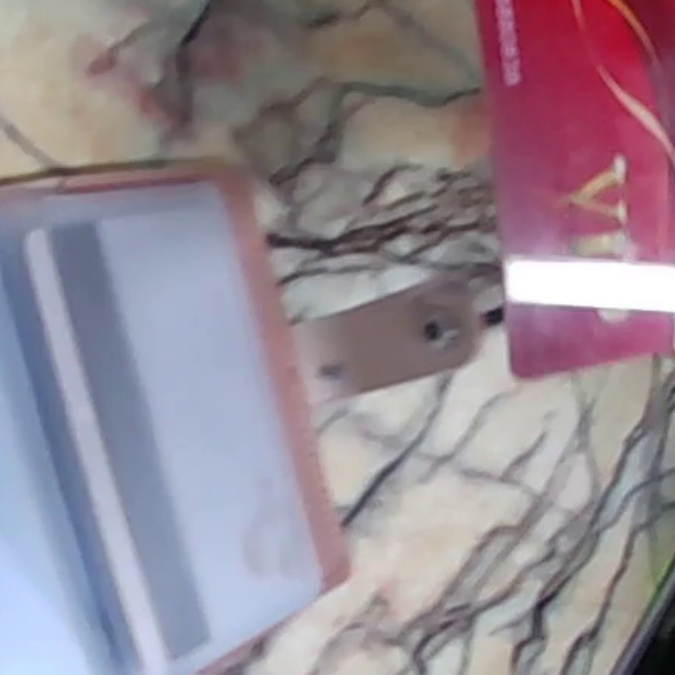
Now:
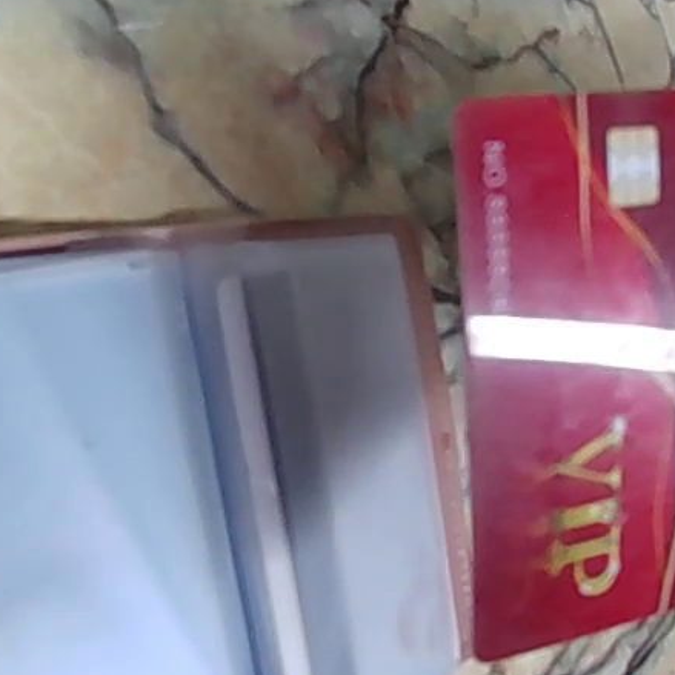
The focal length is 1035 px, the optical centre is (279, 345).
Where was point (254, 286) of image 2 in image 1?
[62, 237]
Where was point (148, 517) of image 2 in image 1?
out of view
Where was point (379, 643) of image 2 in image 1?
[224, 566]
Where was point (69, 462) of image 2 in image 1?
out of view
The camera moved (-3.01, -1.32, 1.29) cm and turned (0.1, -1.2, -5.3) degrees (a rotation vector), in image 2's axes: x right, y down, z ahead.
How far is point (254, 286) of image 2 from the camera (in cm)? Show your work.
In image 1: (62, 237)
Lens distortion: small
Without the rotation = (62, 237) rotated by (-0.1, 1.2, 5.3) degrees = (95, 221)
Disparity in x = 95 − 254 = -159 px
Pixels from centre = 95 − 279 = -184 px
Depth = (focal length × move right − pixels from centre × move ahead) ÷ disparity = (1035 × (-3.01) − (-184) × 1.29) ÷ (-159) = (-3115.35 − (-237.36)) ÷ (-159) = -2877.99 ÷ (-159) = 18.1 cm
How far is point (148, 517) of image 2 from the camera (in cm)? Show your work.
In image 1: out of view, so can't triangulate
Depth ≈ 15.3 cm
